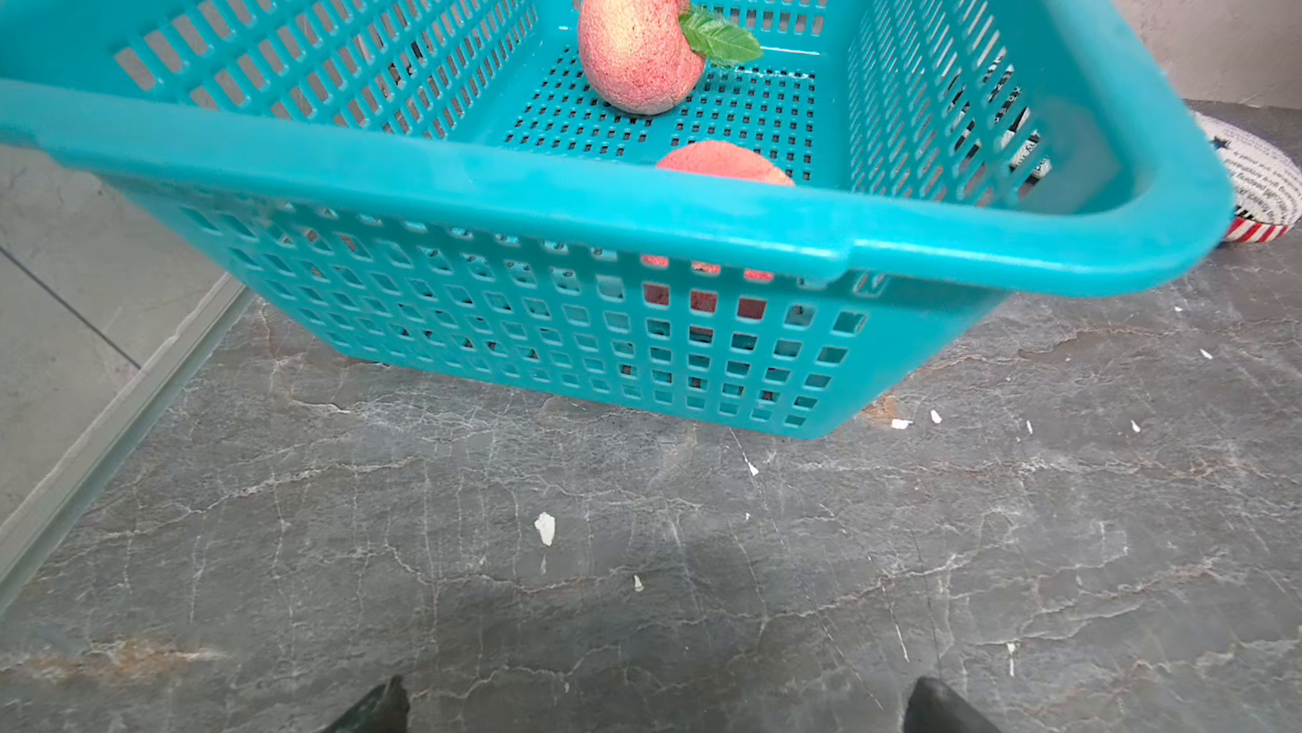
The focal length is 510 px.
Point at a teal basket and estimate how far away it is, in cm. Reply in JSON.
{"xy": [383, 148], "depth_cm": 8.4}
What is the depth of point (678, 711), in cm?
13.6
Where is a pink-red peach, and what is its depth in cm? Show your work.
Location: (640, 63)
Endpoints: (579, 55), (698, 55)
Size in pixels = 698 - 579 = 119 px
Real size ≈ 6.2 cm
Distance = focal length * real size / size in pixels = 510 * 6.2 / 119 = 26.6 cm
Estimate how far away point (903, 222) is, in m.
0.075
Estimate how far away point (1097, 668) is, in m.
0.142
